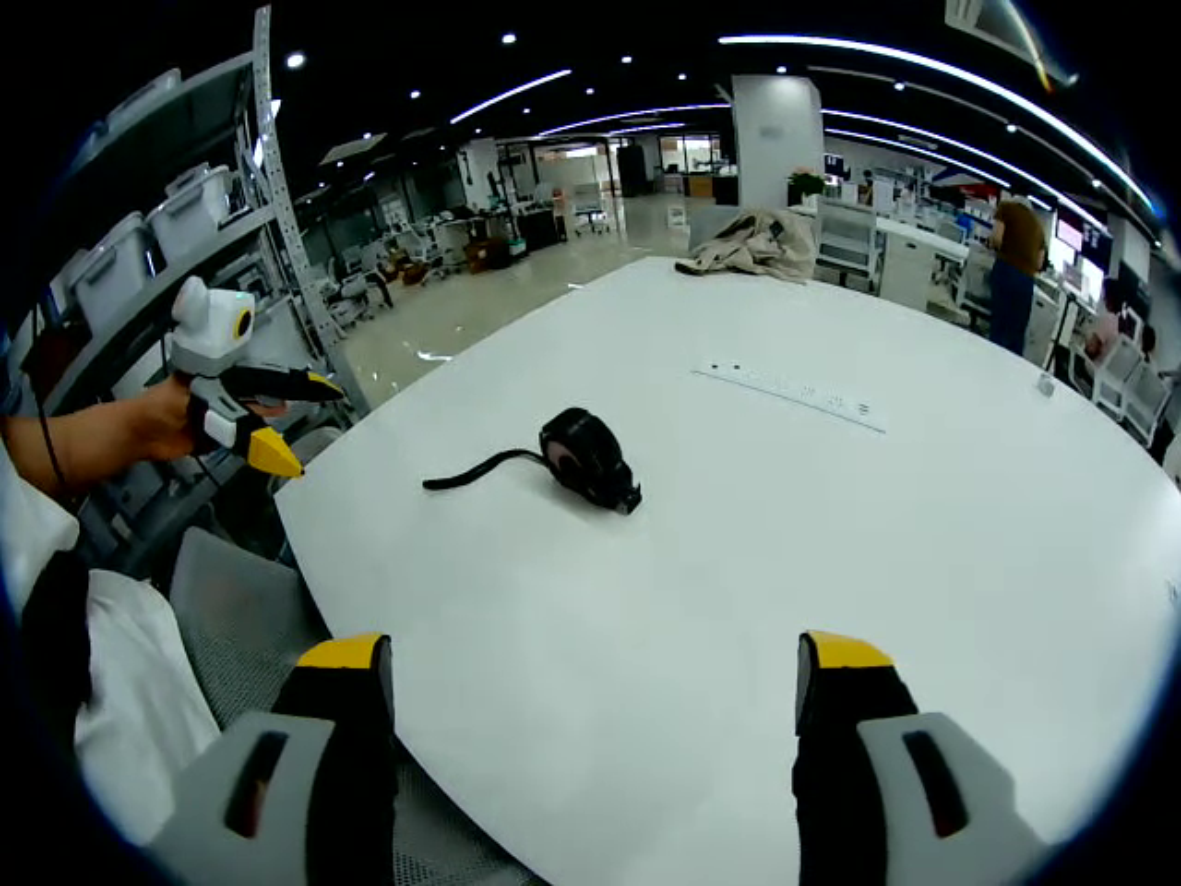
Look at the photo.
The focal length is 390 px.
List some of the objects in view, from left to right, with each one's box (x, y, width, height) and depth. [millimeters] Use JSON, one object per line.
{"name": "white office chair", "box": [572, 183, 37, 53], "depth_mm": 5064}
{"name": "beige cloth", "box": [675, 210, 142, 72], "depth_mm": 926}
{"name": "clear plastic ruler", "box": [692, 360, 194, 74], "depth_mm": 446}
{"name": "green potted plant", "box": [788, 168, 37, 37], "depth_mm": 2489}
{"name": "white office chair", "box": [817, 199, 61, 93], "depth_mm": 2103}

